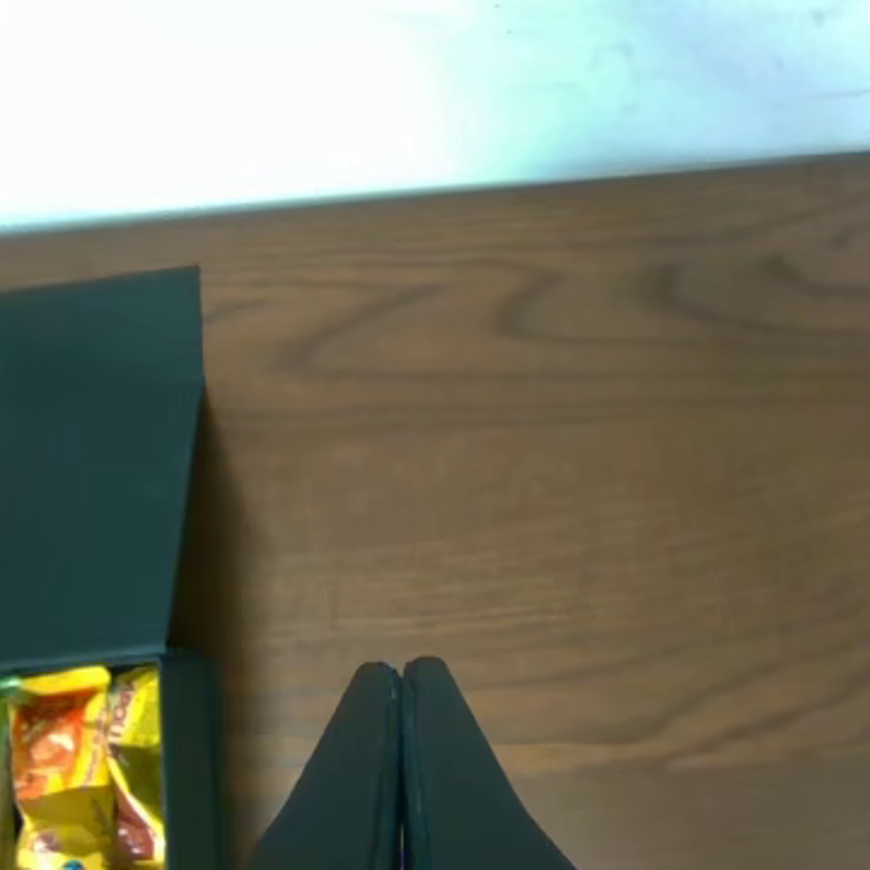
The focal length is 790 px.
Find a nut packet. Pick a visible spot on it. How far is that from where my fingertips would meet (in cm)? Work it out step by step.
Where the fingertips would meet: at (387, 718), depth ≈ 9.5 cm
Nut packet: at (61, 704), depth ≈ 39.1 cm
Ahead = object depth − fingertip depth = 39.1 − 9.5 = 29.6 cm
Right of the fingertips ≈ -16.4 cm
Down from the fingertips ≈ 10.2 cm
Straight-line distance = √(ahead² + right² + down²) = √(29.6² + (-16.4)² + 10.2²) = 35.3 cm
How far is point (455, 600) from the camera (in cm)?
43.4
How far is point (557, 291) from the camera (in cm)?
48.3
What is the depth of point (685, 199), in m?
0.496
